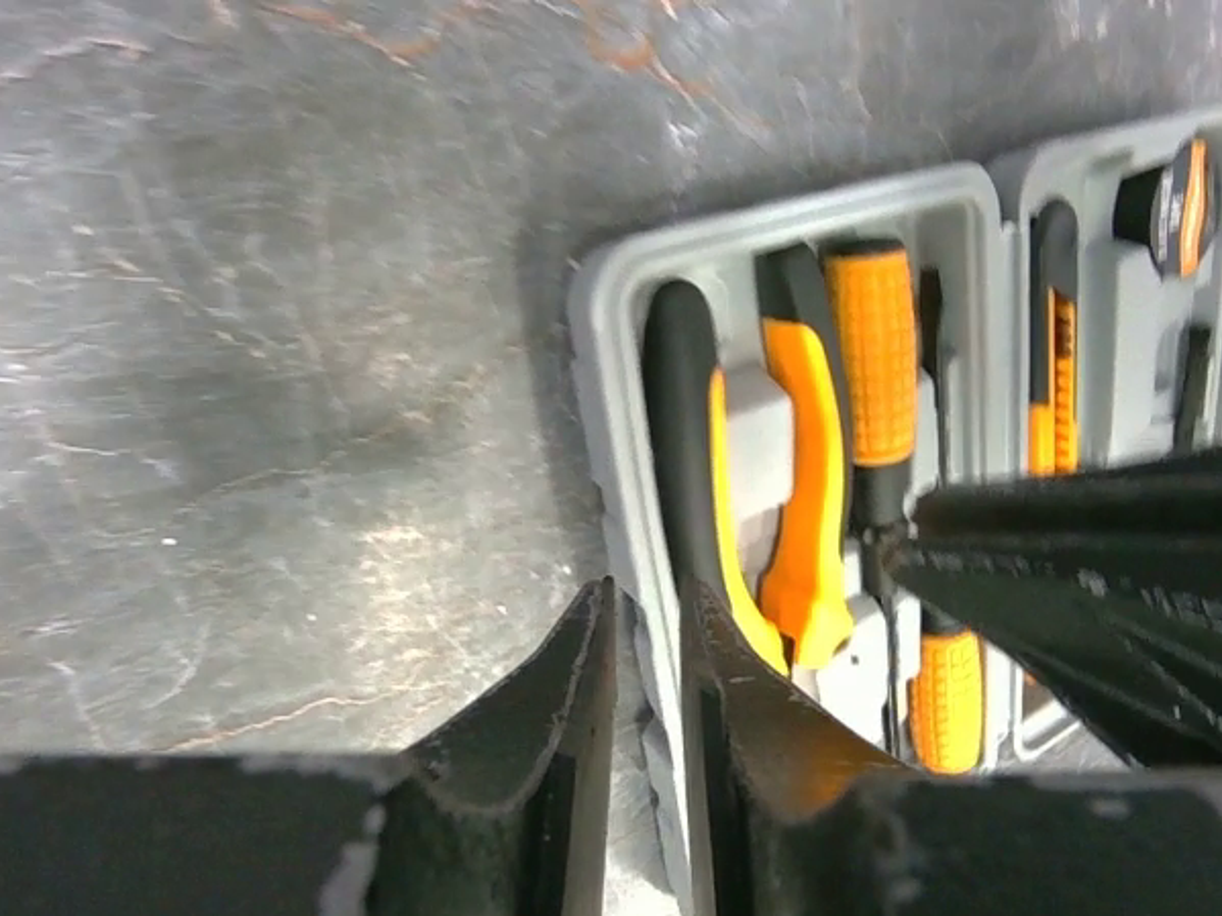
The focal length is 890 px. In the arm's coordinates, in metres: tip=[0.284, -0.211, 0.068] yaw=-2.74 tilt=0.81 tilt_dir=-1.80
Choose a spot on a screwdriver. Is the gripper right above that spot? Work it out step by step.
Screwdriver: pixel (870, 276)
Spot straight below the gripper: (507, 519)
Gap right in the image: about 0.084 m
Gap up in the image: about 0.052 m
Image right, in the arm's axes = (cos(yaw), sin(yaw)) = (cos(-2.74), sin(-2.74)) = (-0.920, -0.391)
Image up, in the arm's axes = (-sin(yaw), cos(yaw)) = (0.391, -0.920)
Move = gap right * image right + gap up * image up = 0.084 * (-0.920, -0.391) + 0.052 * (0.391, -0.920) = (-0.057, -0.081) m
Target = tip + move = (0.284, -0.211) + (-0.057, -0.081) = (0.227, -0.292) m
Distance to move = sqrt((-0.057)^2 + (-0.081)^2) = 0.099 m
Lined up (within 0.02 m)? 0.099 >= 0.02, so no
